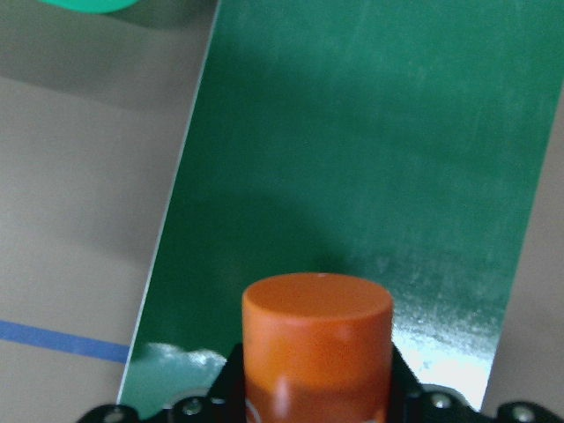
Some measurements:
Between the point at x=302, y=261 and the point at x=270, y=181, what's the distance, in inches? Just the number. 1.4
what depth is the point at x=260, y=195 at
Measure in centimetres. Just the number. 16.1
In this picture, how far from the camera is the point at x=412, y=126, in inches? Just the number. 6.6
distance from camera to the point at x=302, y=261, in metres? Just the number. 0.165
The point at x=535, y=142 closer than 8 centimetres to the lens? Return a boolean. False
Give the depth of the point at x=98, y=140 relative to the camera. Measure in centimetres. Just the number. 22.0
